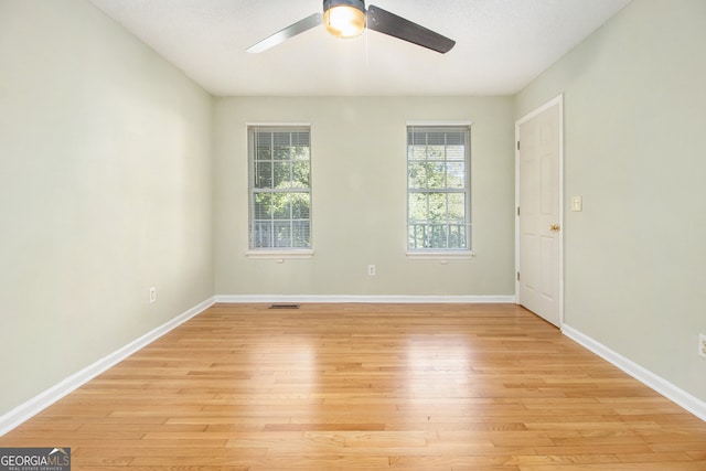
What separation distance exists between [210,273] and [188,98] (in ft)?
6.35

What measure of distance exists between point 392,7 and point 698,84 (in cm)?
182

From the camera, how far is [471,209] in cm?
421

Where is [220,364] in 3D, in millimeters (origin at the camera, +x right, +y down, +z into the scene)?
(-947, 920, 2502)

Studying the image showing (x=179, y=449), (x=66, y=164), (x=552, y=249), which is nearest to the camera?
(x=179, y=449)

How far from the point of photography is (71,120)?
2139mm

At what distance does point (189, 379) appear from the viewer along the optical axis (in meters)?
2.26

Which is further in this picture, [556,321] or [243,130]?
[243,130]

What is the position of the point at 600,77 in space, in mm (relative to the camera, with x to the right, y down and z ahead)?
(1858, -1183, 2633)

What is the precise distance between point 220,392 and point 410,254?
8.81 ft

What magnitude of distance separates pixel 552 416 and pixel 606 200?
64.9 inches

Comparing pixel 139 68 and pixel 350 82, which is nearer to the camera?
pixel 139 68

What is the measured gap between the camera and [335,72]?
3467 mm

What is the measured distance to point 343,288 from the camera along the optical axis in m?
4.26

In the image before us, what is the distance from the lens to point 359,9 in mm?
1875

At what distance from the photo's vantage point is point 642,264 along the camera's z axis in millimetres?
2250

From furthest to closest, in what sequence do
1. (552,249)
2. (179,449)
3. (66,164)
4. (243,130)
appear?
(243,130) > (552,249) > (66,164) > (179,449)

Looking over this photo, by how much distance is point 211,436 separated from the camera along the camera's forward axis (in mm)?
1672

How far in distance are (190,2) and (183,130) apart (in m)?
1.41

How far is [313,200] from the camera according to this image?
13.8ft

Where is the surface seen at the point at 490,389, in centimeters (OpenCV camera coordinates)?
(82, 92, 210)

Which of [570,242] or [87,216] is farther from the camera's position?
[570,242]

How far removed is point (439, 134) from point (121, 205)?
3365 millimetres
